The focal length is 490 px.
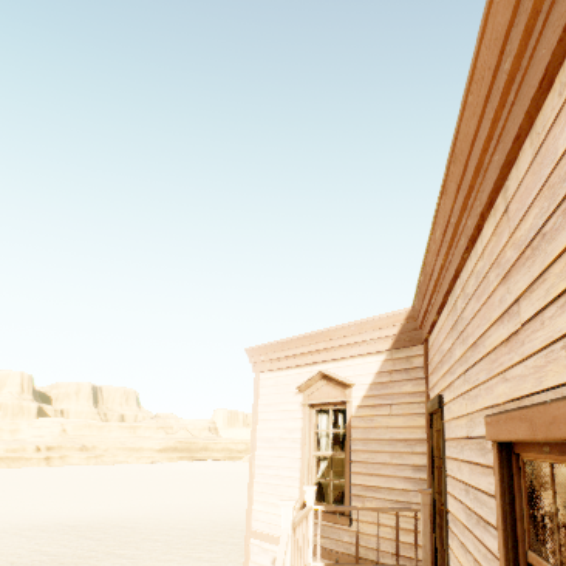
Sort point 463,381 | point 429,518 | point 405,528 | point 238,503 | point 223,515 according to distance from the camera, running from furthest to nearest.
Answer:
1. point 238,503
2. point 223,515
3. point 405,528
4. point 429,518
5. point 463,381

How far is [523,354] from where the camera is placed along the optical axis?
83.3 inches

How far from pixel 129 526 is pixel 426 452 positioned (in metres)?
30.1

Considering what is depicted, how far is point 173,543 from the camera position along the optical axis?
25.9 m

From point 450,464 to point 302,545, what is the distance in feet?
7.17

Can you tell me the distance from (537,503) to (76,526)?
34677 mm

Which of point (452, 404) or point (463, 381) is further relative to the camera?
point (452, 404)

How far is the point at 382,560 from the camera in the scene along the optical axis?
635 cm

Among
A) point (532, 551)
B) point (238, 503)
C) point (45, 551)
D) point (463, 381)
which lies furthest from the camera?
point (238, 503)

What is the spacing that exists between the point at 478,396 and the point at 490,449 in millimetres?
432

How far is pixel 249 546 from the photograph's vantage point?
893 centimetres

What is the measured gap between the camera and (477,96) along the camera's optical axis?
8.05 ft

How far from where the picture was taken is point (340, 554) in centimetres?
698

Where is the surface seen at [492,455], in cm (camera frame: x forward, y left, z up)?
(268, -122, -100)

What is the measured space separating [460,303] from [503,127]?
72.6 inches

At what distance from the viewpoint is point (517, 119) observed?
6.78 ft

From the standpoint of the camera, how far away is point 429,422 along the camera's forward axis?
238 inches

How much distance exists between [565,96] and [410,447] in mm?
5568

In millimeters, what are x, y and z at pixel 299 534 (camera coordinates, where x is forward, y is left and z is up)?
(5299, -205, -2777)

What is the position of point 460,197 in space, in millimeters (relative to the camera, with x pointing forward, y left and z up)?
(3204, -1191, 561)

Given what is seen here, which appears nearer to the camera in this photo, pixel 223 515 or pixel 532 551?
pixel 532 551

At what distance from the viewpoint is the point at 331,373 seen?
7914 mm

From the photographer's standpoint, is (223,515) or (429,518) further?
(223,515)
